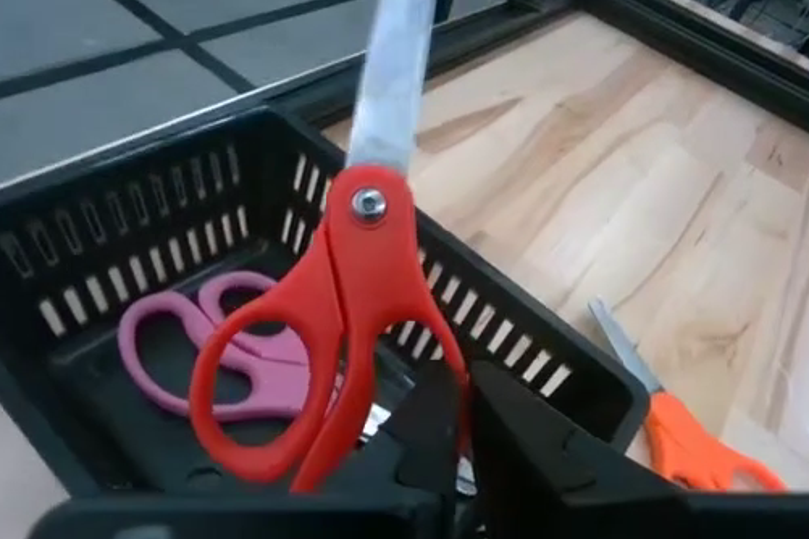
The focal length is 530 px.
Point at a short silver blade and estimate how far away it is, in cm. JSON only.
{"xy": [386, 116], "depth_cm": 10.4}
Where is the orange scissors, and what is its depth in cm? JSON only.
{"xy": [698, 463], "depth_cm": 18.7}
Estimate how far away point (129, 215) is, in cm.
16.1
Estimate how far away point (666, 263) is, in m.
0.265
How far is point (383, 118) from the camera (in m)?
0.104
